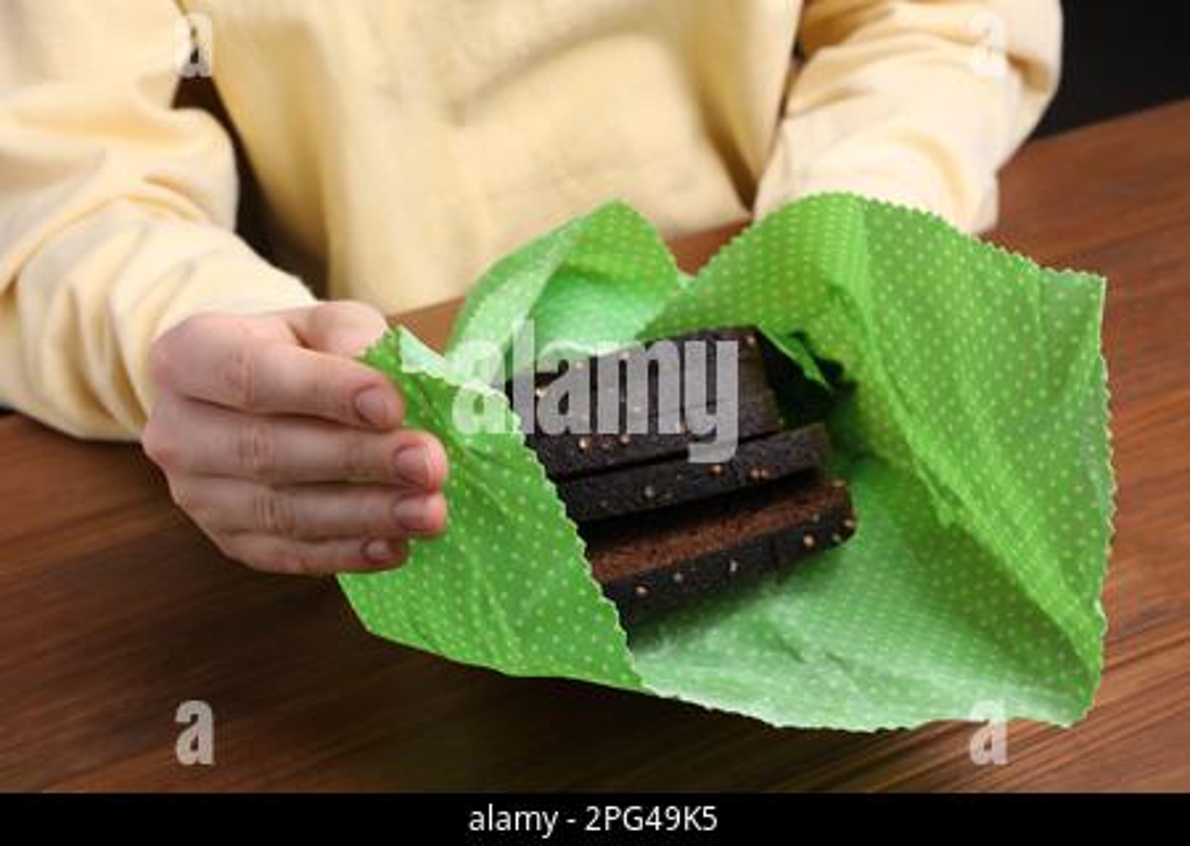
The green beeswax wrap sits eight hundred forty-five millimetres from the camera.
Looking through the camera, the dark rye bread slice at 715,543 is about eight hundred six millimetres away.
